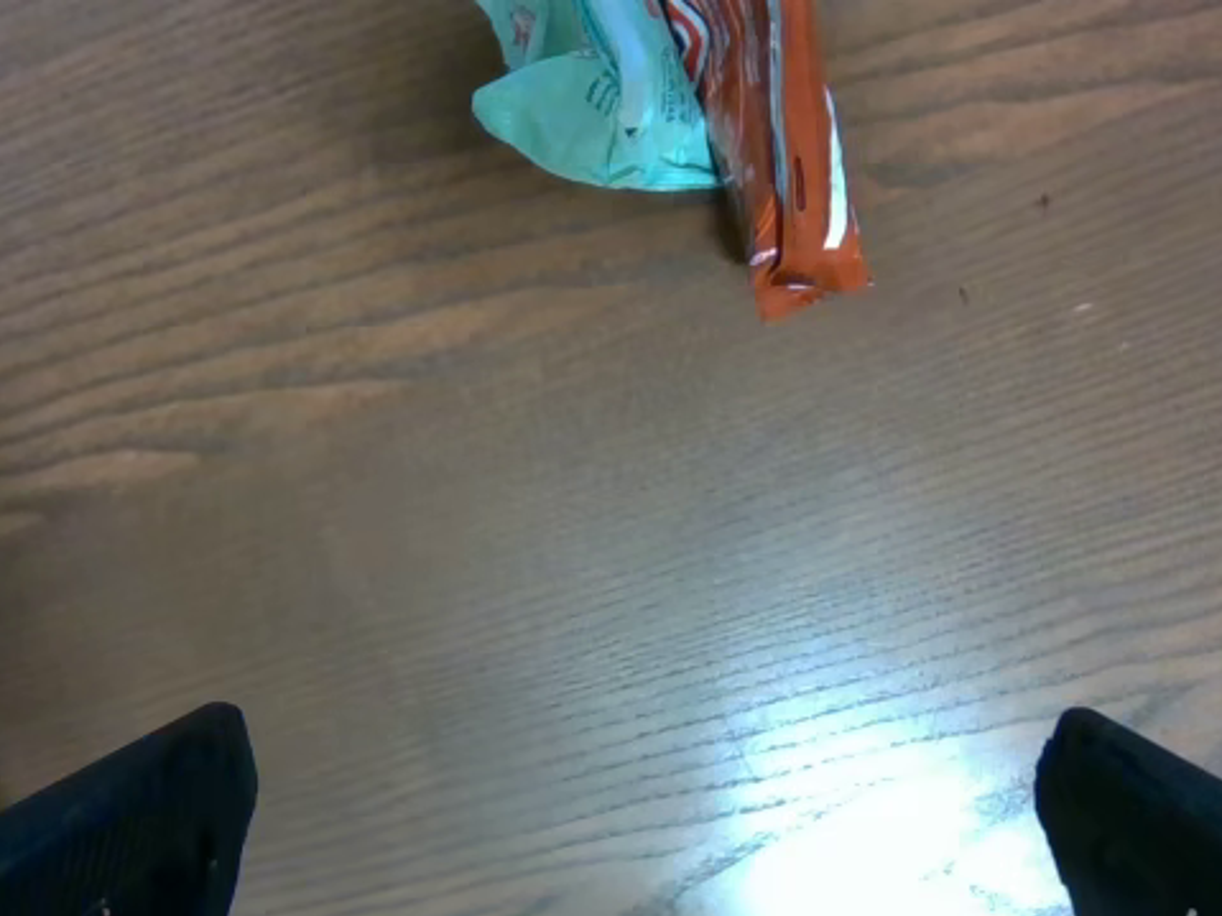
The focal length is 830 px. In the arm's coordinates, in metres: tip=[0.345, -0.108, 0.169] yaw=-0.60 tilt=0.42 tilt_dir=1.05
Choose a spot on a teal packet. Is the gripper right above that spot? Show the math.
Teal packet: at (590, 105)
Where the gripper would land: (653, 543)
Gap right in the image: about -0.018 m
Gap up in the image: about 0.125 m
Image right, in the arm's axes = (cos(yaw), sin(yaw)) = (cos(-0.60), sin(-0.60)) = (0.825, -0.565)
Image up, in the arm's axes = (-sin(yaw), cos(yaw)) = (0.565, 0.825)
Move = gap right * image right + gap up * image up = -0.018 * (0.825, -0.565) + 0.125 * (0.565, 0.825) = (0.056, 0.113) m
Target = tip + move = (0.345, -0.108) + (0.056, 0.113) = (0.401, 0.005) m
Distance to move = sqrt(0.056^2 + 0.113^2) = 0.126 m
Lined up (within 0.02 m)? 0.126 >= 0.02, so no
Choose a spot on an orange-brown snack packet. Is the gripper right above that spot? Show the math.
Orange-brown snack packet: at (748, 42)
Where the gripper would land: (653, 543)
Gap right in the image: about 0.026 m
Gap up in the image: about 0.148 m
Image right, in the arm's axes = (cos(yaw), sin(yaw)) = (cos(-0.60), sin(-0.60)) = (0.825, -0.565)
Image up, in the arm's axes = (-sin(yaw), cos(yaw)) = (0.565, 0.825)
Move = gap right * image right + gap up * image up = 0.026 * (0.825, -0.565) + 0.148 * (0.565, 0.825) = (0.105, 0.107) m
Target = tip + move = (0.345, -0.108) + (0.105, 0.107) = (0.450, -0.001) m
Distance to move = sqrt(0.105^2 + 0.107^2) = 0.150 m
Lined up (within 0.02 m)? 0.150 >= 0.02, so no
